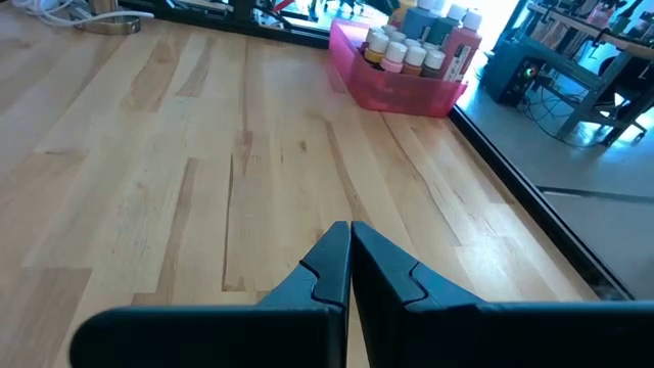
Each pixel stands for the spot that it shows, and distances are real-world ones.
A straight line from point <190, 141> to point <441, 220> would be 29 centimetres long.
The range from the camera to point <404, 297> is 6 centimetres.
Seen from the camera, point <514, 37> lies at a depth of 349 centimetres.
The camera depth at point <84, 217> is 26 centimetres.
The distance between the lens and point <106, 55> is 47 centimetres.
From where the picture was taken, point <190, 141> is about 37 centimetres away.
The segment joining point <106, 55> and point <404, 297> has a length of 56 centimetres.
